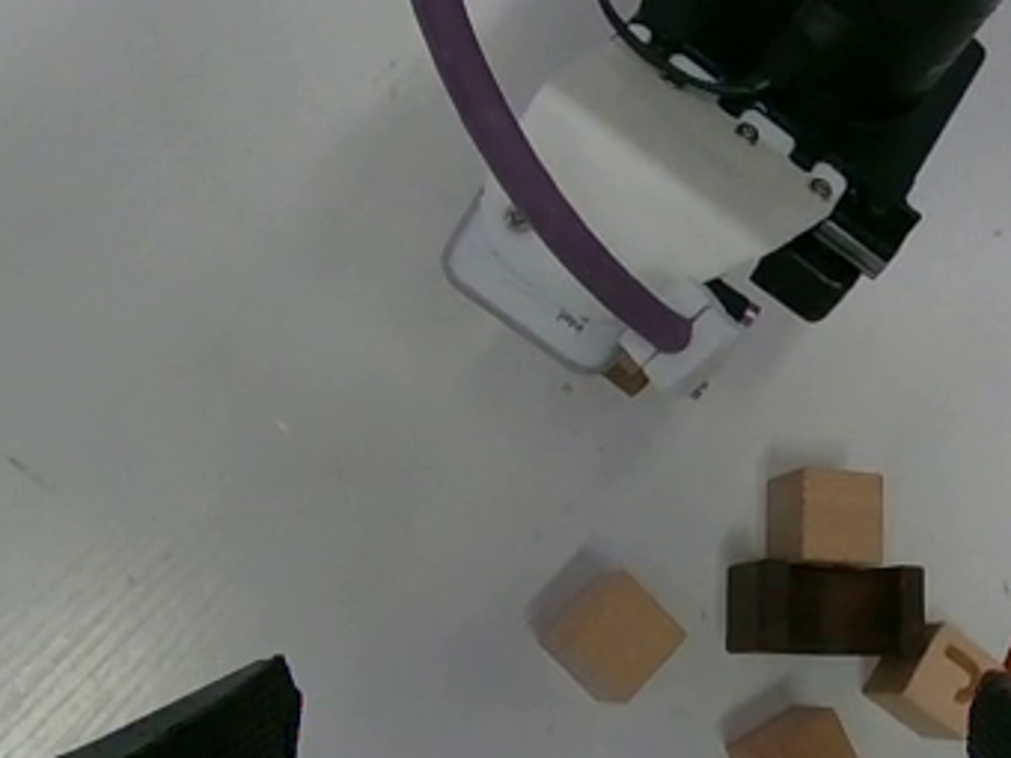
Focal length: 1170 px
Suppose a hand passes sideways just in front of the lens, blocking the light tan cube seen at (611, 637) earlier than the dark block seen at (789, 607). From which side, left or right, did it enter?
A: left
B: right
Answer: A
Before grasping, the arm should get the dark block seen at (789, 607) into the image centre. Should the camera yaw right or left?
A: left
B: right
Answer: B
